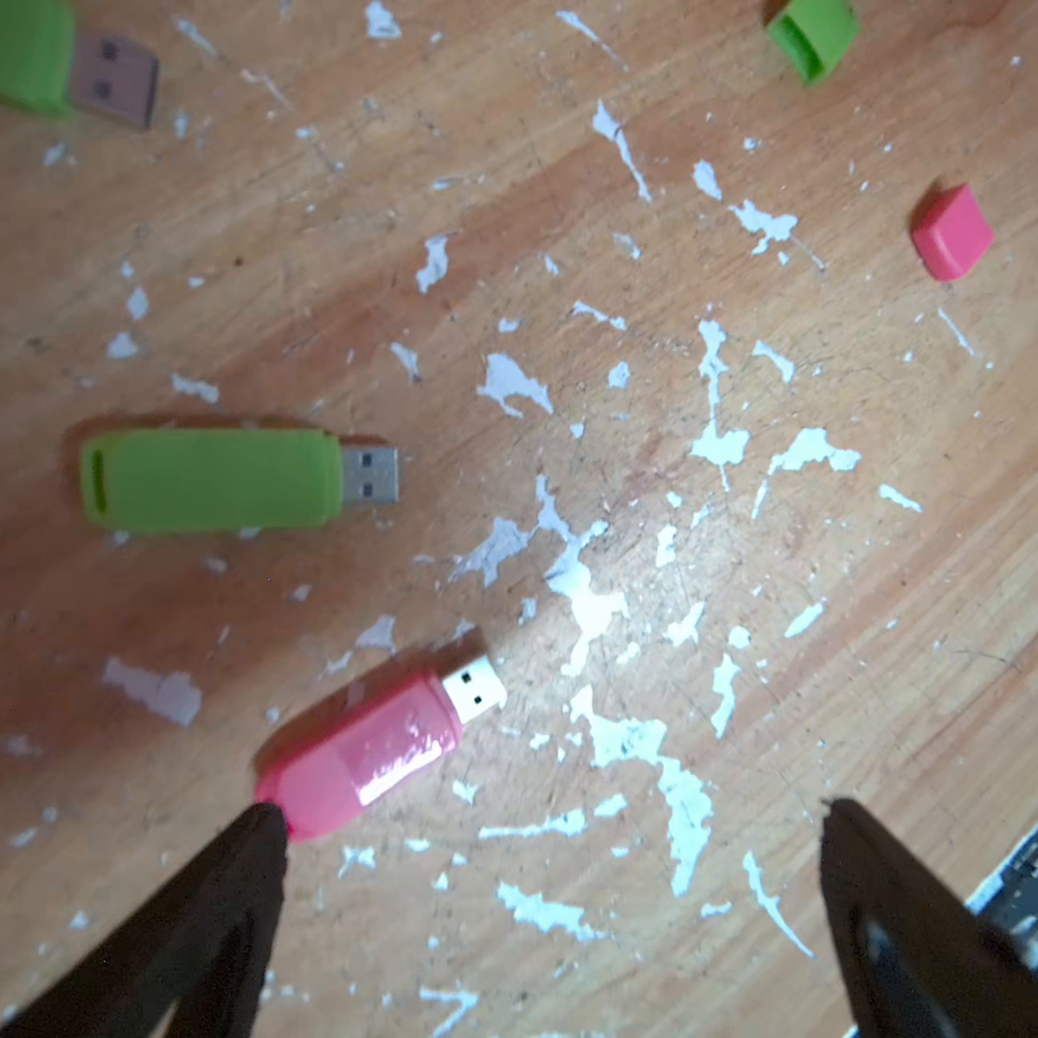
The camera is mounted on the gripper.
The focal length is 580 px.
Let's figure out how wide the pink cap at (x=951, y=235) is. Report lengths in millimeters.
20 millimeters

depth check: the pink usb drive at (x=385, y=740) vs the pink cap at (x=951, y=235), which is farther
The pink cap

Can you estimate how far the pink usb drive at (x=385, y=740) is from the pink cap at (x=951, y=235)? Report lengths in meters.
0.193 meters

